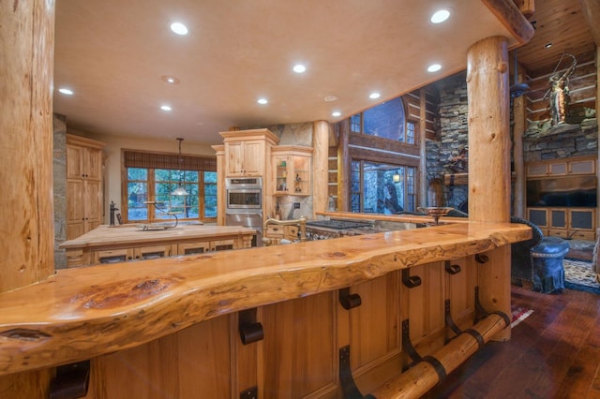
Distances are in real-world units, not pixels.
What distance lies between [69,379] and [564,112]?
8.57 m

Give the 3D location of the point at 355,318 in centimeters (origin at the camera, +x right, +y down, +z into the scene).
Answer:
(28, 59, 121)

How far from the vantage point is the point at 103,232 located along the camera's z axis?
109 inches

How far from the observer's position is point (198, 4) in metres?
1.85

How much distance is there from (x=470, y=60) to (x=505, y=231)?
67.7 inches

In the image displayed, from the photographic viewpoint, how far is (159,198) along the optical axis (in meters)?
6.40

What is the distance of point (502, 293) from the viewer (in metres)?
1.92

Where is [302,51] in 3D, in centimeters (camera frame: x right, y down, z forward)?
(2, -149, 246)

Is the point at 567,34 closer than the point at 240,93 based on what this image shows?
No

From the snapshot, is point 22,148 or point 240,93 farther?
point 240,93

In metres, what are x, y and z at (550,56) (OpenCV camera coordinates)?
(5.77, -3.29, 5.65)

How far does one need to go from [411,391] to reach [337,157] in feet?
17.3

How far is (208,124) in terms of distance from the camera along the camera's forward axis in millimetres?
5105

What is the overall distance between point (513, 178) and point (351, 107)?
17.4 ft

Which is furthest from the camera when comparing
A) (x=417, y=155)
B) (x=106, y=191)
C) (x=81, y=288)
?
(x=417, y=155)

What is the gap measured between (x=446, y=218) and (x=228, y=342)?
2223 millimetres

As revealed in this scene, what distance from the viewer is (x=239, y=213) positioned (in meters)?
4.68

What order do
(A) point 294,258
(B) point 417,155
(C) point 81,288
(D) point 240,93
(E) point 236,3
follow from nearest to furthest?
(C) point 81,288 < (A) point 294,258 < (E) point 236,3 < (D) point 240,93 < (B) point 417,155

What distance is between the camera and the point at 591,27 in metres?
3.97

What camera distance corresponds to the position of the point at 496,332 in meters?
1.72

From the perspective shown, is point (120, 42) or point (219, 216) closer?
point (120, 42)

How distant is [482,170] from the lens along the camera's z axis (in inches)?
79.0

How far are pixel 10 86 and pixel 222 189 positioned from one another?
477 centimetres
